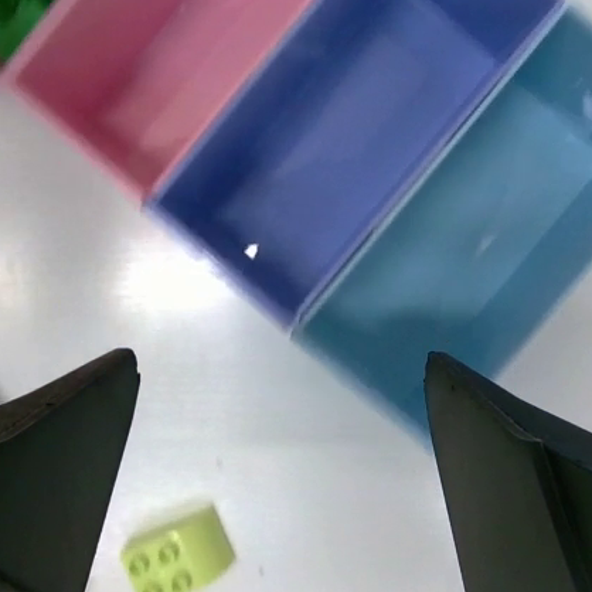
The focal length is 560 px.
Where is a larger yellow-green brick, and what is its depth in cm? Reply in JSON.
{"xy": [169, 560], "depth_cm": 27.2}
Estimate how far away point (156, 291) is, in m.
0.286
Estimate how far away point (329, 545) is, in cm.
29.0
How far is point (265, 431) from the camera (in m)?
0.288
